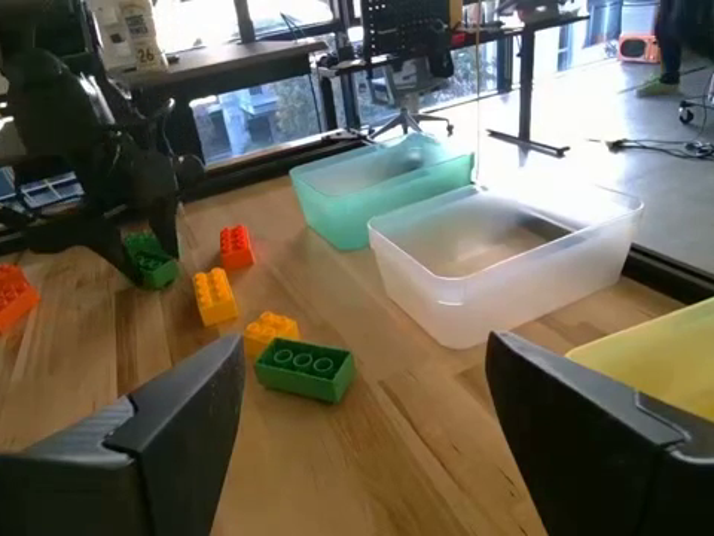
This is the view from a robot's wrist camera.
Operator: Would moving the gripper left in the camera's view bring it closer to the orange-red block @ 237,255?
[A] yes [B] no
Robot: [A]
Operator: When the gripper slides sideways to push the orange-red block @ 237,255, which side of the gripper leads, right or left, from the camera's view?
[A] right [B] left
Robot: [B]
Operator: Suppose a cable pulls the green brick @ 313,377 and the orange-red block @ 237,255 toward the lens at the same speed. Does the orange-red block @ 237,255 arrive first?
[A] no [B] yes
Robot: [A]
